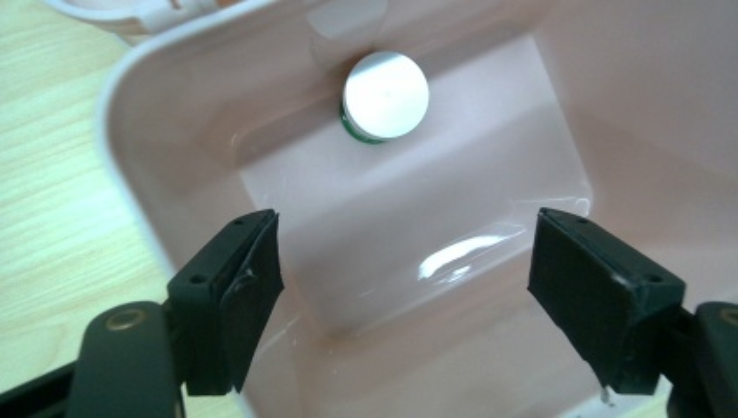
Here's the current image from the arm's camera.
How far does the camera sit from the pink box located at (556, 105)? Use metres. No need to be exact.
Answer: Around 0.25 metres.
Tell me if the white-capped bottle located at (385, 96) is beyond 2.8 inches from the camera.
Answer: yes
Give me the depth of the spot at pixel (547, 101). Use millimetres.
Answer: 245 millimetres.
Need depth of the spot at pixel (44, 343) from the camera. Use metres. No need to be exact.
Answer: Maybe 0.22 metres.
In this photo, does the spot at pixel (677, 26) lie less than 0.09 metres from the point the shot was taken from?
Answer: no
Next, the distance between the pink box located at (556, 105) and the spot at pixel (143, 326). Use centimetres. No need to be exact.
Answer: Roughly 26 centimetres.
